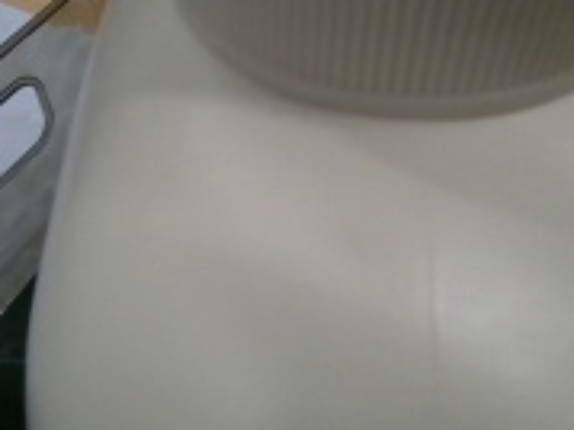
| estimated 3D distance, the spot at column 40, row 194 to the cream pump bottle seen at column 408, row 370 | 23.0 cm |
| d(the spot at column 68, row 56, the spot at column 476, row 146) | 20.5 cm |
| depth order the cream pump bottle seen at column 408, row 370 vs the spot at column 68, row 56 - farther | the spot at column 68, row 56 |
| distant one of the spot at column 27, row 91, the spot at column 40, row 194 | the spot at column 27, row 91 |
| the spot at column 437, row 142 camera distance | 6.8 cm |
